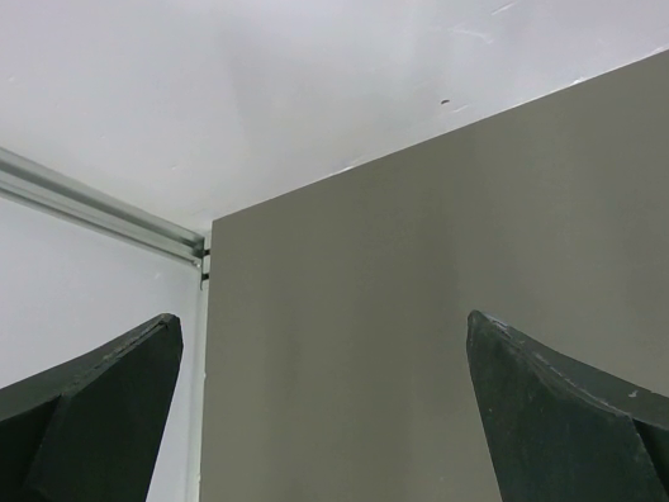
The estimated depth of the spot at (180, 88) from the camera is 36.2 cm.
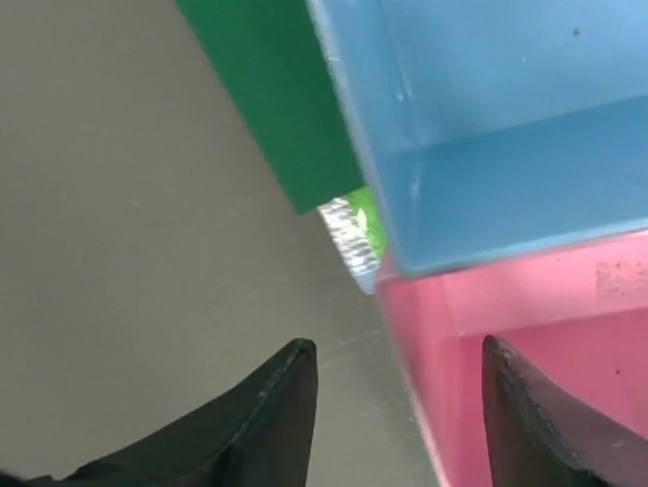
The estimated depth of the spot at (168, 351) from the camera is 27.0 cm.
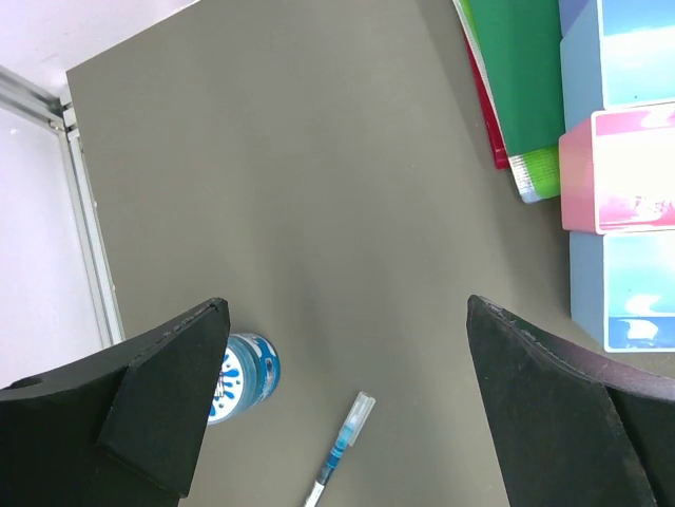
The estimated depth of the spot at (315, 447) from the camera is 35.1 cm.
